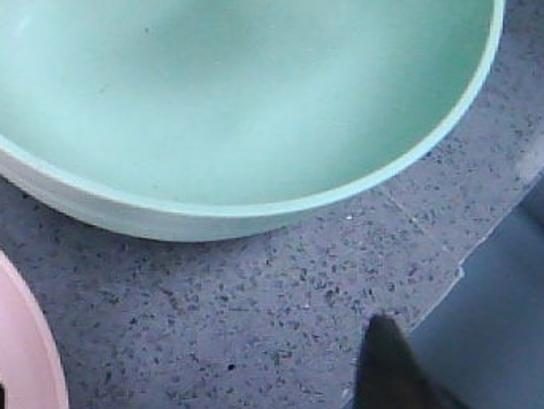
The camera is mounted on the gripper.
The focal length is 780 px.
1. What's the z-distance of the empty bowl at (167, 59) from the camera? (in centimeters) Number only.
30.6
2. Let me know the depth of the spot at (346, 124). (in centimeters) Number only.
27.8
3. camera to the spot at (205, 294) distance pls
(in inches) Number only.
11.2
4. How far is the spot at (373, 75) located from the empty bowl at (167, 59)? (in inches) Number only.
3.2
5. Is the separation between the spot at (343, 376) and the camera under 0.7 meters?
Yes.
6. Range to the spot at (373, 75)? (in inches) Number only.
11.2
